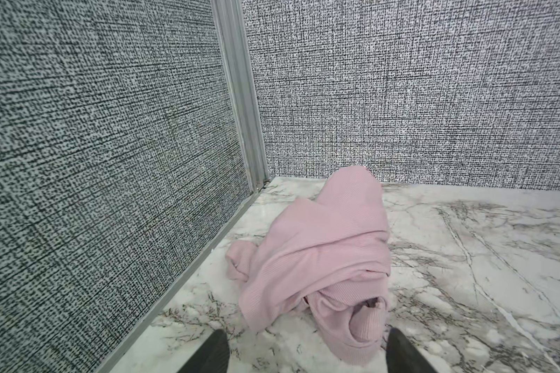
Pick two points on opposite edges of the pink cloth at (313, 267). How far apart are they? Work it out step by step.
True span: about 18.9 cm
Edges: (228, 274), (389, 262)
Apparent span = sqrt((389 - 228)^2 + (274 - 262)^2) = 161 px
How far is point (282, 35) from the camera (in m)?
0.446
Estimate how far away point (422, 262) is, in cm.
30.0
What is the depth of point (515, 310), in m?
0.238
